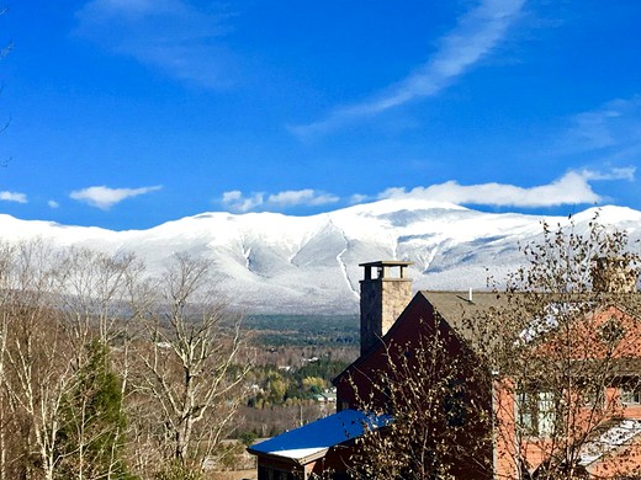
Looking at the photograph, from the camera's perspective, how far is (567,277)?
14599mm

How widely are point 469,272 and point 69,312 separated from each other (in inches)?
1769

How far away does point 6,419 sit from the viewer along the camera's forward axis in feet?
106

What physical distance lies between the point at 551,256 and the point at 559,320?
41.2 inches

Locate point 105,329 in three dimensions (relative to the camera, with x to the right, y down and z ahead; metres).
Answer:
(-8.92, 3.71, 37.86)

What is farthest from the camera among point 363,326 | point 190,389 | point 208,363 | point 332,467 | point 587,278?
point 208,363

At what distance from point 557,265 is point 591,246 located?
0.68 meters

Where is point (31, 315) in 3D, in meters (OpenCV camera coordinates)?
(-10.96, 2.88, 34.70)

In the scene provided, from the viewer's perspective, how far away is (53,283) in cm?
3906

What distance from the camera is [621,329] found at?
1440 cm

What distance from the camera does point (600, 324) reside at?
1514 cm

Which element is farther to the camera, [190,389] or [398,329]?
[190,389]

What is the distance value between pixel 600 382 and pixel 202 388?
94.9 ft

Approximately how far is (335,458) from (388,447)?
788 centimetres

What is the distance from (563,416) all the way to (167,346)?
29.6m

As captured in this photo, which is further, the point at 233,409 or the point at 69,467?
the point at 233,409

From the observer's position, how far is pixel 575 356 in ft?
47.8

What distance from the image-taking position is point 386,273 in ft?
98.3

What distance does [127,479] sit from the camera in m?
34.2

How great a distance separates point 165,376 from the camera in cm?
3993

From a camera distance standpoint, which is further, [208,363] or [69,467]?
[208,363]

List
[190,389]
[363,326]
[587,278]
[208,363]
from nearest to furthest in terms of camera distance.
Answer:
[587,278] → [363,326] → [190,389] → [208,363]

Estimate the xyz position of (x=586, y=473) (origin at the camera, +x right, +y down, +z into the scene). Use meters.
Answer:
(4.85, 4.27, 16.37)
